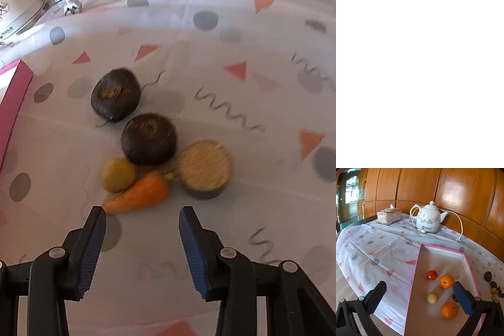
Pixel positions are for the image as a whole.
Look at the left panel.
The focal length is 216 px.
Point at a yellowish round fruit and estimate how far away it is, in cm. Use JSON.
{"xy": [118, 175], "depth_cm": 15.0}
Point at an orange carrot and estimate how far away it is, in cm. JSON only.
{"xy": [137, 193], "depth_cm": 14.5}
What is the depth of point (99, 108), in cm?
18.2
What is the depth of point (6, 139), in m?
0.220
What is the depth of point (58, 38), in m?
0.284
